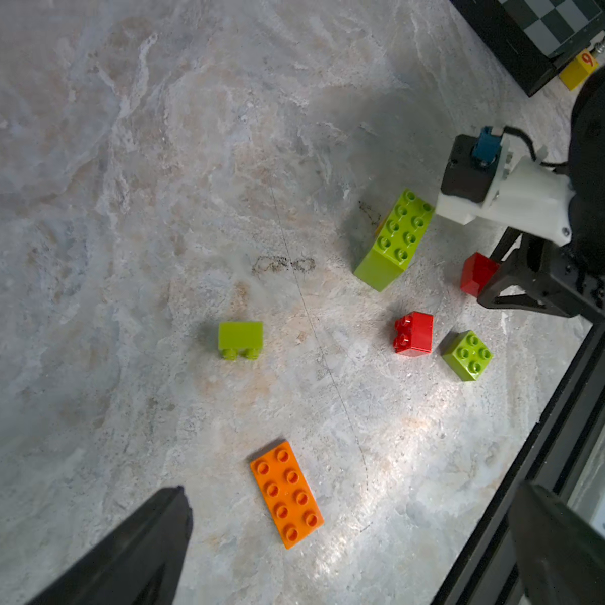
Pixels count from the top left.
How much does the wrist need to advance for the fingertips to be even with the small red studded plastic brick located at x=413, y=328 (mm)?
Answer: approx. 190 mm
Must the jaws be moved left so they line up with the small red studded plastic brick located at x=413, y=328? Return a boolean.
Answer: false
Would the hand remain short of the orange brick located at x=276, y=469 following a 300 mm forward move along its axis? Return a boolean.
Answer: false
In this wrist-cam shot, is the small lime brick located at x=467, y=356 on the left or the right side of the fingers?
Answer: right
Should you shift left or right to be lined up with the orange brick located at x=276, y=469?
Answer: left
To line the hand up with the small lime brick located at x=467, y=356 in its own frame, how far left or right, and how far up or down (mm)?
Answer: right by 108 mm, then down by 89 mm
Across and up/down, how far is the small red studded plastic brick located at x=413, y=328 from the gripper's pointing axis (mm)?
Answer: right by 56 mm, then down by 58 mm
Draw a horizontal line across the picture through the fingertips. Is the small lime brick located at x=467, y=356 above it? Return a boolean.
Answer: true
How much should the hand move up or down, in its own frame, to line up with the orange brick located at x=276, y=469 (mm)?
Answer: down by 130 mm
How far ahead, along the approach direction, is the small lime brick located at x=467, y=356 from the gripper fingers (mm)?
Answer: approx. 195 mm
